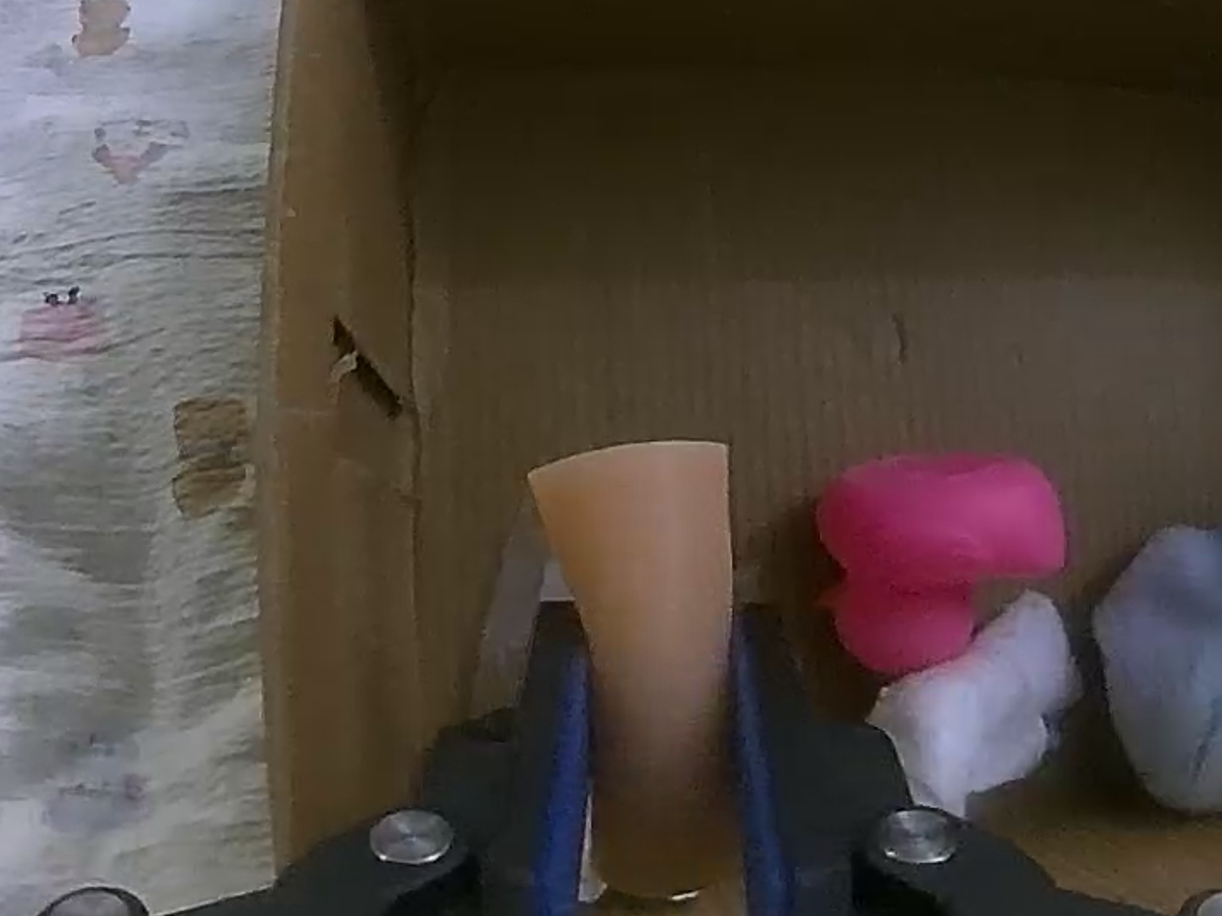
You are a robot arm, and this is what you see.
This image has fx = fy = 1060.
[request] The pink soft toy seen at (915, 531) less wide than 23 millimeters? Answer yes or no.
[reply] no
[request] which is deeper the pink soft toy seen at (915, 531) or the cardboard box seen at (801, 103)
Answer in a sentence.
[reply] I'd go with the cardboard box.
